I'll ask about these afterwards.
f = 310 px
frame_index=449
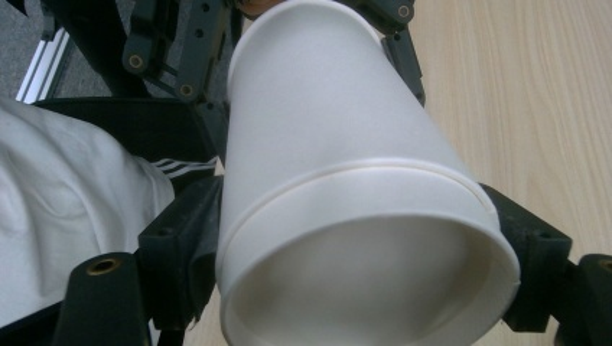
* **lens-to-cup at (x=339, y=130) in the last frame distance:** 67mm
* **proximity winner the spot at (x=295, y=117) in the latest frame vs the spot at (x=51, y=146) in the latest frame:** the spot at (x=295, y=117) in the latest frame
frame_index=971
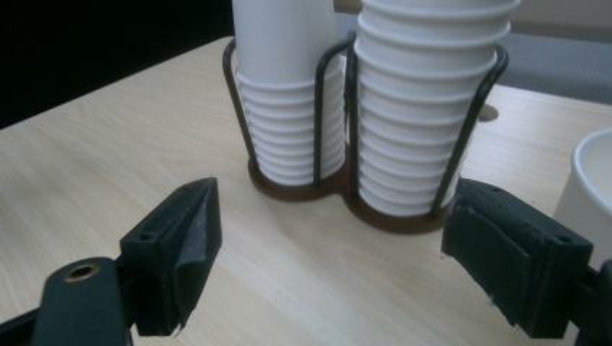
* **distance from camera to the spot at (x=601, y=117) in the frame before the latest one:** 256mm
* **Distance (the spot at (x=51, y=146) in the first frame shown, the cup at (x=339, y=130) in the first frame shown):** 330mm
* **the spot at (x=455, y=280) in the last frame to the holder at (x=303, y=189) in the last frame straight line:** 136mm
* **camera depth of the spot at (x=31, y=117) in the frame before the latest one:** 303mm
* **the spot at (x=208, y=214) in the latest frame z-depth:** 85mm
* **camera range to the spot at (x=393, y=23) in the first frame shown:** 161mm
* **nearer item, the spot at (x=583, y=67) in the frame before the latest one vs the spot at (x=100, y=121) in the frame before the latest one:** the spot at (x=583, y=67) in the frame before the latest one
